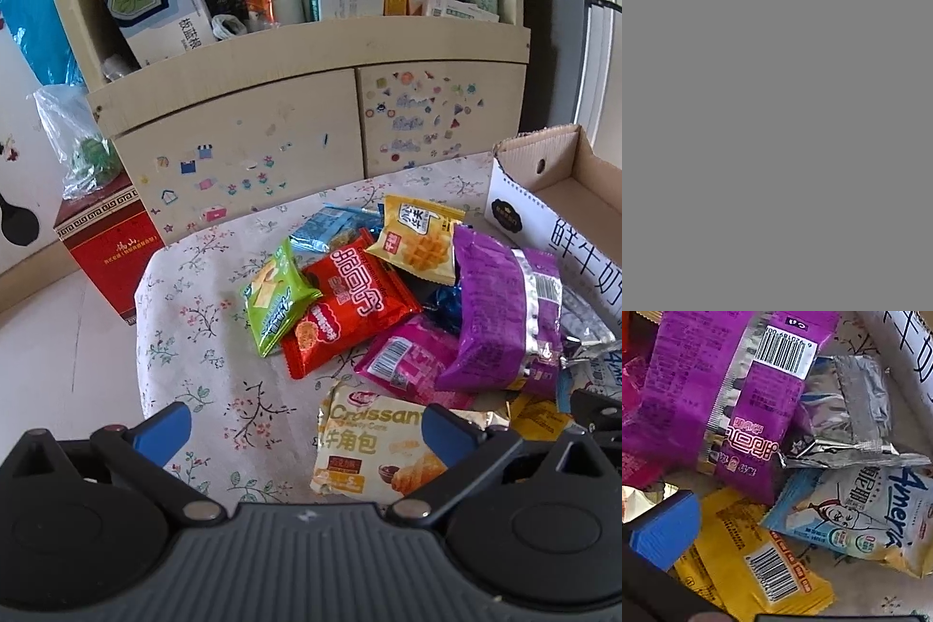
(1) How much distance separates the camera from the blue-white pack located at <870, 517>, in mm?
Solution: 209 mm
(2) Please tell me the depth of the big purple pack located at <730, 371> as seen from the camera. Use mm.
Solution: 202 mm
(3) Along the viewing direction, how far away is the silver foil pack located at <847, 412>, in mm?
Solution: 216 mm
(4) The yellow bar pack located at <754, 558> is how far from the camera, in mm?
Solution: 203 mm
